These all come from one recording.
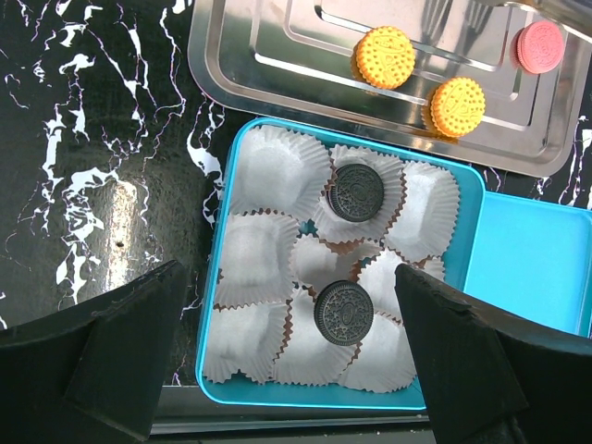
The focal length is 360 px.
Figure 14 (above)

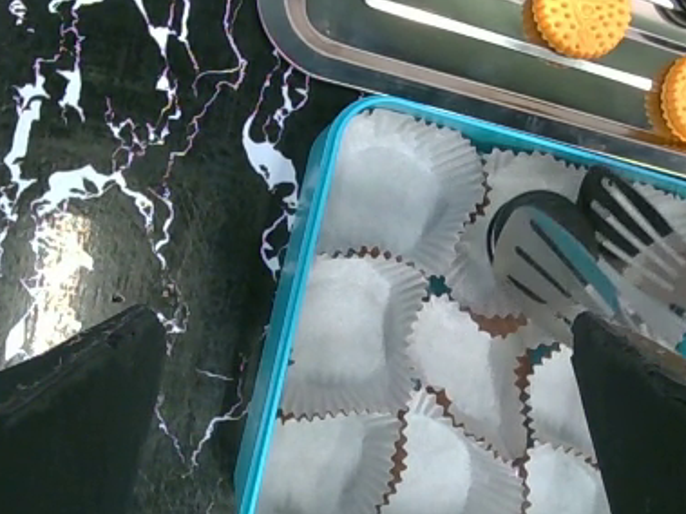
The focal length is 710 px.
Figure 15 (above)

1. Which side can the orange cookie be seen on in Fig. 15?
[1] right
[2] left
1
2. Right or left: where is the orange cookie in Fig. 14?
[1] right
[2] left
1
